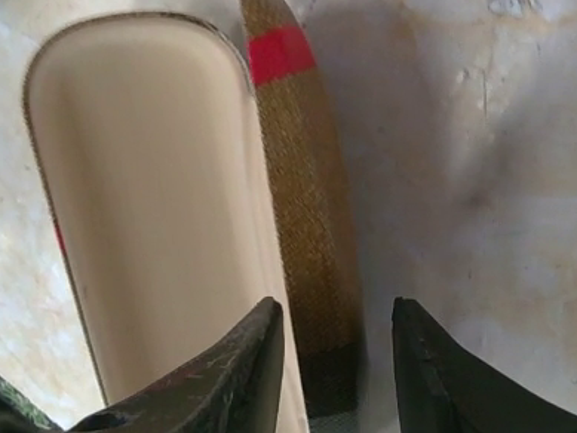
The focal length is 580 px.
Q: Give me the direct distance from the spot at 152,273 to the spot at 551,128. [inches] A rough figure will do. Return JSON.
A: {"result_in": 5}
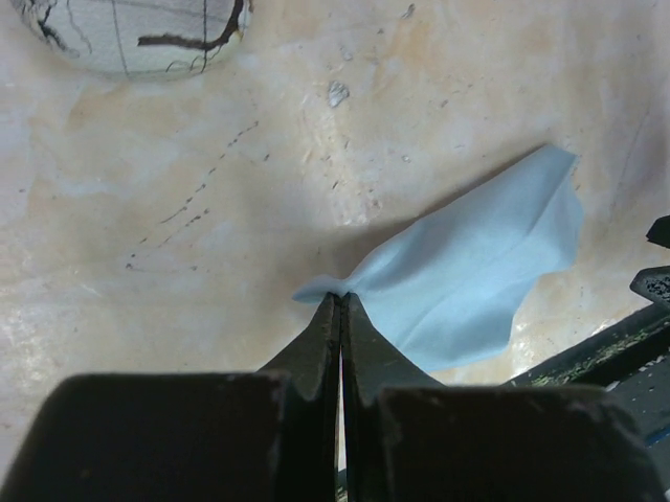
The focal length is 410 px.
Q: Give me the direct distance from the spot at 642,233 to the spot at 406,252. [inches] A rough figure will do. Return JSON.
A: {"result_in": 7}
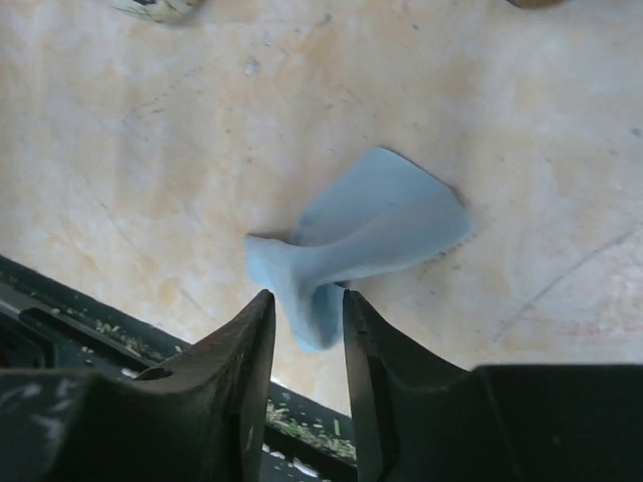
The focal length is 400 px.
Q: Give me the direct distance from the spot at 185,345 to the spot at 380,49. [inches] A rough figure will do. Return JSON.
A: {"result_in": 9}
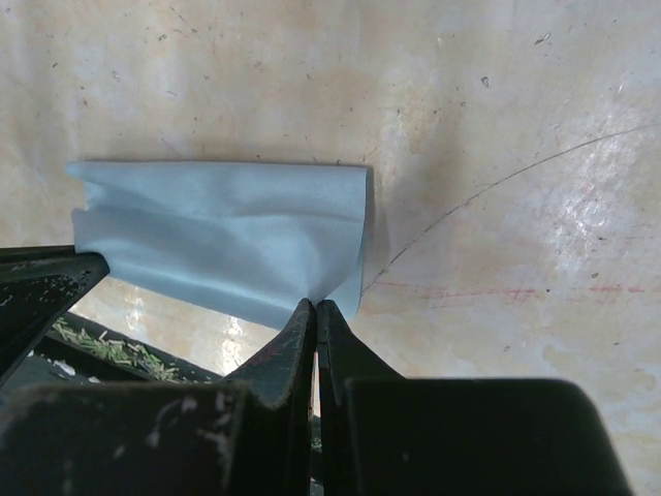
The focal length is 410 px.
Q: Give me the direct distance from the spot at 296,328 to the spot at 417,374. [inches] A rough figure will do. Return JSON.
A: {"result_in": 3}
